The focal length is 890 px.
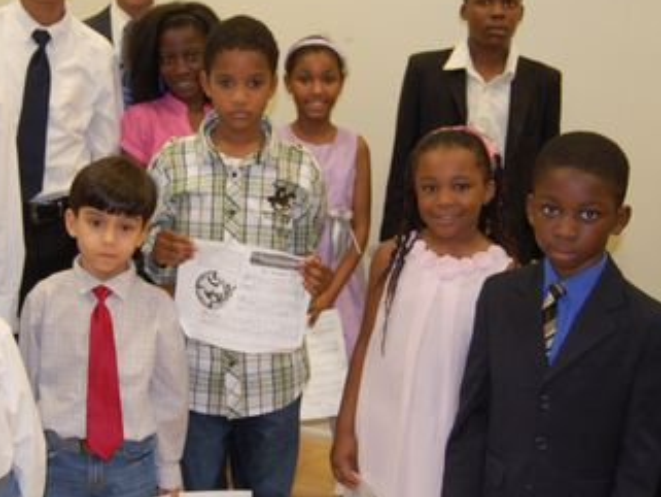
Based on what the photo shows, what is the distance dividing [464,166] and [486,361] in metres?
0.43

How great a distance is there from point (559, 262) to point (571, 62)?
7.10 ft

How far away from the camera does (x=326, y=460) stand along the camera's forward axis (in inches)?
155

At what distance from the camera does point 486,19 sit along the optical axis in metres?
3.02

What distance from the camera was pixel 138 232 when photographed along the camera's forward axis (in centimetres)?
195

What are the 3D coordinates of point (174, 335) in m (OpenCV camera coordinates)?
(-0.36, 0.20, 2.02)

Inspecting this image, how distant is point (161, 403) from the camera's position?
204 cm

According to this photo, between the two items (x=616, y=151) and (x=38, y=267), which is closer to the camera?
(x=616, y=151)

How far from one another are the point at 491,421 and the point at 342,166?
3.94 ft

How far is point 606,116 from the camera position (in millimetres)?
3785

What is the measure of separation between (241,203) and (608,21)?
2195mm

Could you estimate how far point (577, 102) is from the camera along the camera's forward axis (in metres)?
3.78

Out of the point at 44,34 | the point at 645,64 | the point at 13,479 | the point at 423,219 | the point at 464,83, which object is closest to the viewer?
the point at 13,479

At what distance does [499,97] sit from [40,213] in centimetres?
160

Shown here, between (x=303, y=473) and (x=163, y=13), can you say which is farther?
(x=303, y=473)

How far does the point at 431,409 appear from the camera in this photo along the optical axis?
202cm

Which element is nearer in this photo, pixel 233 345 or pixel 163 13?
pixel 233 345

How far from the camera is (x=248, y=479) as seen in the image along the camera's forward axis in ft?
7.74

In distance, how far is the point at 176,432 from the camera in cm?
206

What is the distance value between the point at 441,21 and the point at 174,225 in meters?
2.05

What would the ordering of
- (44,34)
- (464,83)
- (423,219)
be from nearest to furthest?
(423,219) → (44,34) → (464,83)

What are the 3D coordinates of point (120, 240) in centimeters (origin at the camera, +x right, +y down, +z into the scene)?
(-46, -2, 191)

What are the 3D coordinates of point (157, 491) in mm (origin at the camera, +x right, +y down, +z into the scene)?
(-407, 569, 2083)
